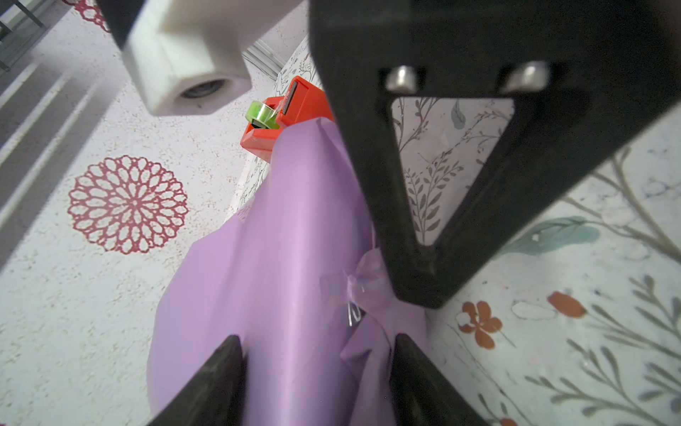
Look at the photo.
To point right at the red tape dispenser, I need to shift 2.2 cm to the left and 6.9 cm up.
